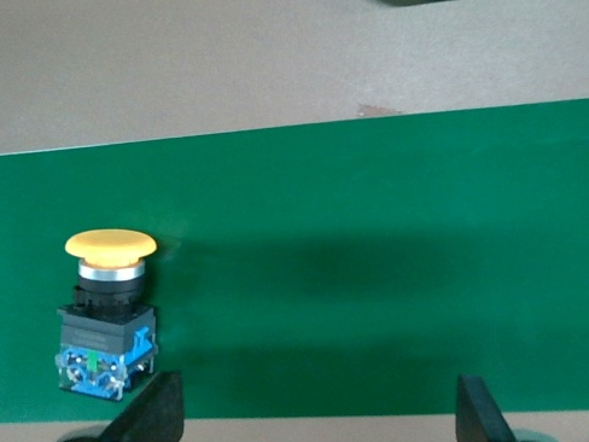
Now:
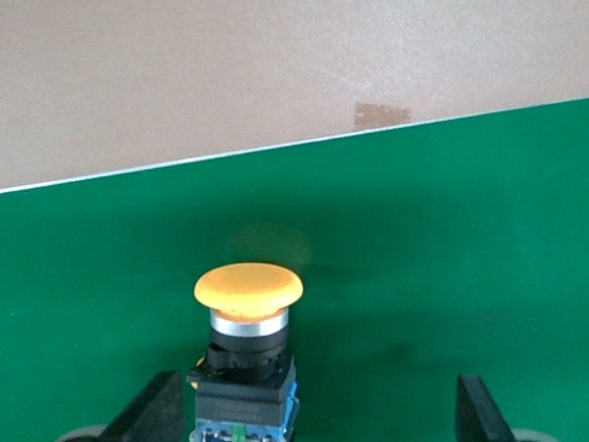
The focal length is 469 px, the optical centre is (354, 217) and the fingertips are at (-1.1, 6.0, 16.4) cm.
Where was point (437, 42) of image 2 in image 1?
[431, 56]
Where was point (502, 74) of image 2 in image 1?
[487, 87]
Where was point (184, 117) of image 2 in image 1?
[215, 107]
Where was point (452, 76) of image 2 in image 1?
[442, 86]
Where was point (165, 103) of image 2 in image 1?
[201, 94]
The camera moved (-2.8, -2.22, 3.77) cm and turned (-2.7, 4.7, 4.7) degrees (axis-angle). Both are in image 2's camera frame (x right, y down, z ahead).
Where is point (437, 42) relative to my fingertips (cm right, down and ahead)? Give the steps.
Match in image 1: (431, 56)
Lens distortion: small
Without the rotation = (431, 56) rotated by (2.7, -4.7, -4.7) degrees = (379, 28)
Shift in x = 379 - 437 = -58 px
Pixels from centre = 379 - 354 = 25 px
Depth = (focal length * move right - pixels from centre * move ahead) / shift = (469 * (-2.8) - 25 * 3.77) / (-58) = (-1313.2 - 94.25) / (-58) = -1407.45 / (-58) = 24.3 cm
Right of the camera = (x - centre x) * depth / focal length = (437 - 354) * 24.3 / 469 = 4.3 cm
Down from the camera = (y - centre y) * depth / focal length = (42 - 217) * 24.3 / 469 = -9.1 cm
Offset = (right, down, depth) - fingertips = (4.3, -9.1, 24.3) - (-1.1, 6.0, 16.4) = (5.4, -15.1, 7.9) cm
Would the fingertips close on that exact spot? no
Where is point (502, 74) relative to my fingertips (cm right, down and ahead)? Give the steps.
Match in image 1: (487, 87)
Lens distortion: small
Without the rotation = (487, 87) rotated by (2.7, -4.7, -4.7) degrees = (436, 57)
Shift in x = 436 - 502 = -66 px
Pixels from centre = 436 - 354 = 82 px
Depth = (focal length * move right - pixels from centre * move ahead) / shift = (469 * (-2.8) - 82 * 3.77) / (-66) = (-1313.2 - 309.14) / (-66) = -1622.34 / (-66) = 24.6 cm
Right of the camera = (x - centre x) * depth / focal length = (502 - 354) * 24.6 / 469 = 7.8 cm
Down from the camera = (y - centre y) * depth / focal length = (74 - 217) * 24.6 / 469 = -7.5 cm
Offset = (right, down, depth) - fingertips = (7.8, -7.5, 24.6) - (-1.1, 6.0, 16.4) = (8.9, -13.5, 8.2) cm
Would the fingertips close on that exact spot? no
